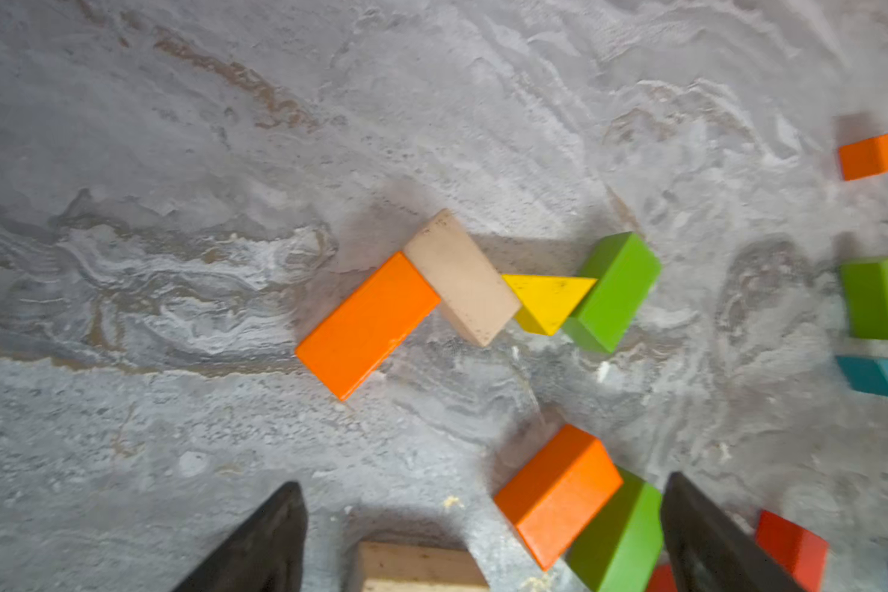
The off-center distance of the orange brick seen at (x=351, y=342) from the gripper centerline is 0.056 m left.
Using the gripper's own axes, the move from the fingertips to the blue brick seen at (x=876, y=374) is 0.305 m right, 0.124 m down and 0.180 m forward.
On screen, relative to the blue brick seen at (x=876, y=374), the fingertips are lower.
